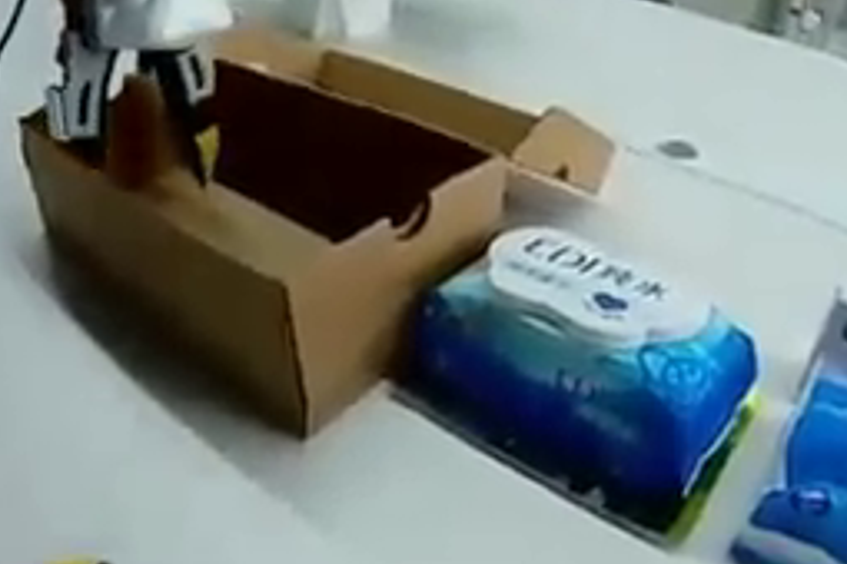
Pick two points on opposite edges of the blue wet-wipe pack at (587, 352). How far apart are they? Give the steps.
Physical span ≈ 10.6 cm
Opposite edges: (528, 467), (634, 264)
Span in pixels = √((634 − 528)² + (467 − 264)²) = 229 px
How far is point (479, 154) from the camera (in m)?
0.374
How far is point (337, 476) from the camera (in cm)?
29.4
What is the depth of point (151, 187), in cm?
48.6
